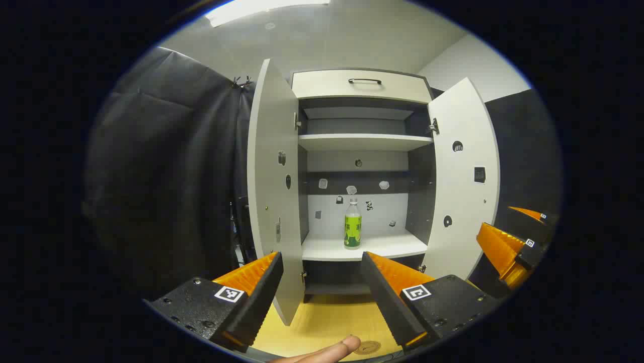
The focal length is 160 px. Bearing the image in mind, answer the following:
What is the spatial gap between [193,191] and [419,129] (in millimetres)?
955

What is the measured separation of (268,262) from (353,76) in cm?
59.6

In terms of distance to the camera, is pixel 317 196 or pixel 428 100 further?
pixel 317 196

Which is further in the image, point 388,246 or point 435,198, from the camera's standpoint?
point 388,246

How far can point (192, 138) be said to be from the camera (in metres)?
0.487

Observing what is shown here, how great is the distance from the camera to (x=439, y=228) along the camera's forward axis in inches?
14.94

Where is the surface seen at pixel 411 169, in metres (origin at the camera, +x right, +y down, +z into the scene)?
(0.412, -0.077, 0.654)

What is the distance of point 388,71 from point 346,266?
959mm

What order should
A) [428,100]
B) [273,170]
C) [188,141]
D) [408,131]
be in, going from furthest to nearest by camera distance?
[408,131] > [188,141] > [428,100] > [273,170]

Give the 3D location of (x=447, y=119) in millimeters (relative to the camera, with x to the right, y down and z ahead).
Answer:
(359, -208, 319)

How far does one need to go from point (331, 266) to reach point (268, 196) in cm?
62.0

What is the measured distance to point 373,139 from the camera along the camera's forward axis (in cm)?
49.6

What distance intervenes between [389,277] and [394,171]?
69.0 centimetres

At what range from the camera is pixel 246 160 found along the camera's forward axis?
799 mm

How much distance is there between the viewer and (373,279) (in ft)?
0.345

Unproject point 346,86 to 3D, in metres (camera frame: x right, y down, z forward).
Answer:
(0.081, -0.357, 0.428)

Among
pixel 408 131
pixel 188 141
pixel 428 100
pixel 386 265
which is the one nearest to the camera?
pixel 386 265

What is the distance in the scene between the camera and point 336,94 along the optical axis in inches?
17.12

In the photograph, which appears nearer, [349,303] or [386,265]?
[386,265]

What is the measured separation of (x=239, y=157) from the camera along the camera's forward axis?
78.8cm

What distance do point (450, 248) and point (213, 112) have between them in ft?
3.629

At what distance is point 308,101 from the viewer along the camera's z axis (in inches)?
18.64

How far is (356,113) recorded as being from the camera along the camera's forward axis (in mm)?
623
